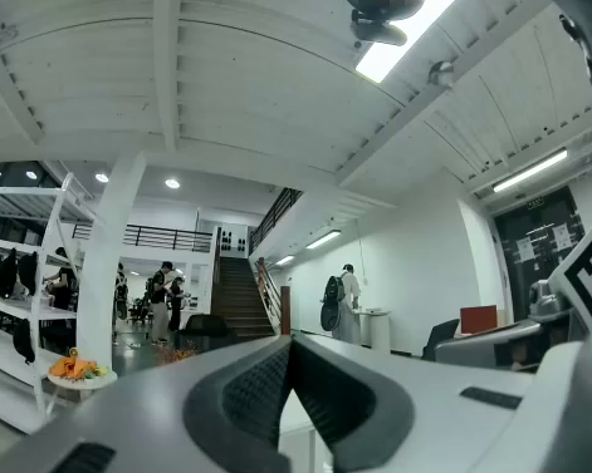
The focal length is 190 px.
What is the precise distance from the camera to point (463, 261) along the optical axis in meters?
1.993

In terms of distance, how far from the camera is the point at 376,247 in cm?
337.2

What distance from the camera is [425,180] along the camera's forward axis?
2.573m

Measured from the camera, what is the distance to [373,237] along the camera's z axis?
344.4 centimetres

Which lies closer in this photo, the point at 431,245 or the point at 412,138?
the point at 412,138

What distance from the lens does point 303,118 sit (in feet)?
5.489

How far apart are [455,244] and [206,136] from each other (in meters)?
3.277

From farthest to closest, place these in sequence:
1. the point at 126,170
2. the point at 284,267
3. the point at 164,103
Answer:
the point at 284,267 → the point at 126,170 → the point at 164,103

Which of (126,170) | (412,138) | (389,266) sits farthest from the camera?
(389,266)

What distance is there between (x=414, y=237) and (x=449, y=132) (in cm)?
158.5

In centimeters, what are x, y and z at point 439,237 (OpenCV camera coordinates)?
(202.3, -0.2, 234.1)

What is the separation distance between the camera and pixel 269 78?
1.274 meters

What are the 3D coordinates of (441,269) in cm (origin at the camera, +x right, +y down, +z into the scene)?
(201.2, 42.8, 224.4)

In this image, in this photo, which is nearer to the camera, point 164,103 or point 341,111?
point 164,103

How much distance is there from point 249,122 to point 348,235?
309.1cm

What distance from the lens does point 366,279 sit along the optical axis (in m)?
3.477

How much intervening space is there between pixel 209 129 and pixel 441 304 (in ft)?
11.566

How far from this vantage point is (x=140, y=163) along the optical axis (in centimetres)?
155.3

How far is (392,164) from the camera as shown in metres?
2.314

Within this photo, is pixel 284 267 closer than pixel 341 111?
No

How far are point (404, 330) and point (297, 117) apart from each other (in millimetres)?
3237

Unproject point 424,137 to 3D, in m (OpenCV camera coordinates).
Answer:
(1.450, -1.136, 1.809)

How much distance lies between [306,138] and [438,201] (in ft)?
6.799
